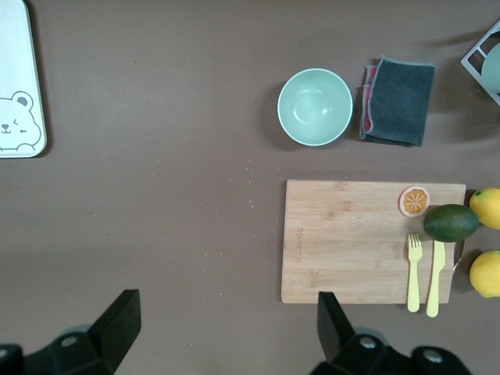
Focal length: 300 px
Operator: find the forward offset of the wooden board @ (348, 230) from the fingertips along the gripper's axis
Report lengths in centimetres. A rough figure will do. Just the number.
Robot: 39
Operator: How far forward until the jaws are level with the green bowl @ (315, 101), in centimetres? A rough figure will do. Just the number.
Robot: 37
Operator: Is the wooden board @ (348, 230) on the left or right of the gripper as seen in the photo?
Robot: right
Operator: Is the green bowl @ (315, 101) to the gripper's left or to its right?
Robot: right
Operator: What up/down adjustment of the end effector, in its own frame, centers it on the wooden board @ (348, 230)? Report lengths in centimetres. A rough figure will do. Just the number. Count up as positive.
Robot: -6
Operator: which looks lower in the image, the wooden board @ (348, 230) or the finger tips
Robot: the finger tips
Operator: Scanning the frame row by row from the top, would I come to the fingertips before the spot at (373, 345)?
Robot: yes
